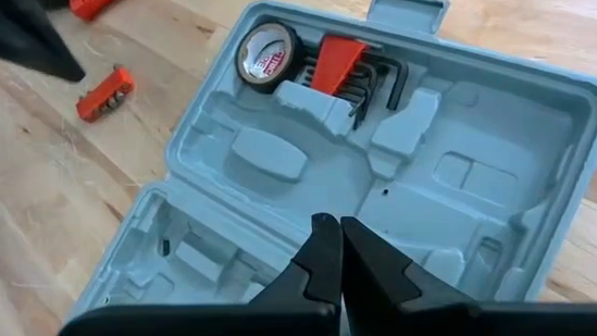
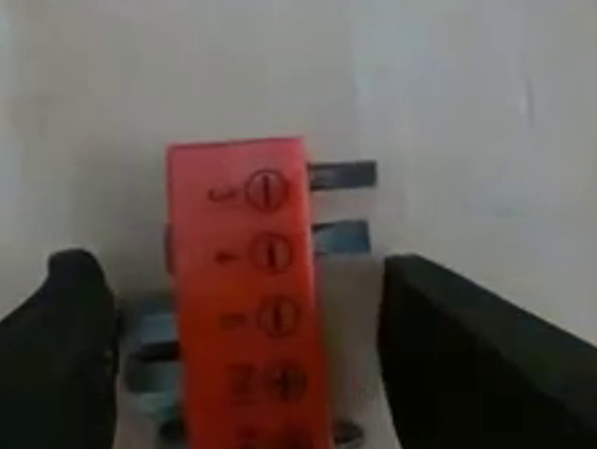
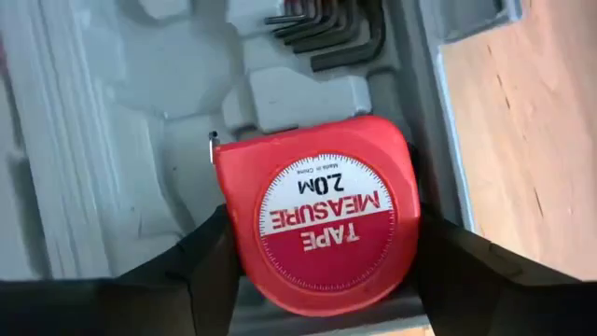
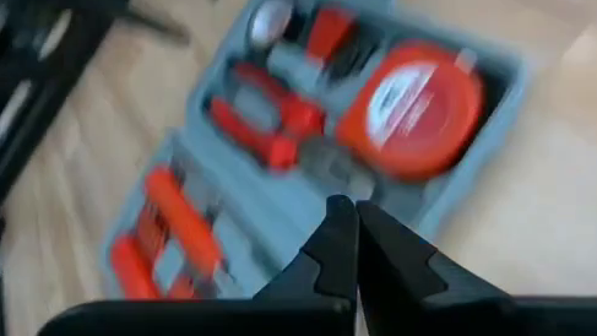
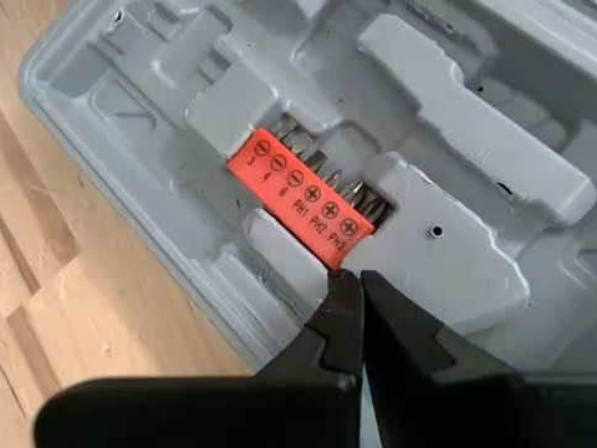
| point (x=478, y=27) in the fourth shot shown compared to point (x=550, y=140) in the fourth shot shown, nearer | point (x=550, y=140) in the fourth shot shown |
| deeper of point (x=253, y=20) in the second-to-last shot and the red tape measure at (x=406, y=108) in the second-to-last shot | point (x=253, y=20) in the second-to-last shot |
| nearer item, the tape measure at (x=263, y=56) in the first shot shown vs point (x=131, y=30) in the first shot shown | the tape measure at (x=263, y=56) in the first shot shown |
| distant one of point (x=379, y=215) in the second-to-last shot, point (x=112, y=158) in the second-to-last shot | point (x=112, y=158) in the second-to-last shot |
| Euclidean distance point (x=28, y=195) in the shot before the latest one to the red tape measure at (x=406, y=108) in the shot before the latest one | 499 mm |
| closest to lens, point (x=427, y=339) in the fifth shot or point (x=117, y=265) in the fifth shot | point (x=427, y=339) in the fifth shot |
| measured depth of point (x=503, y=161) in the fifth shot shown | 106 mm |
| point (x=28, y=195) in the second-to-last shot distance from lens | 500 mm |
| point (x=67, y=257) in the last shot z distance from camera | 153 mm |
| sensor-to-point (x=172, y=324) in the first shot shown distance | 33 mm |
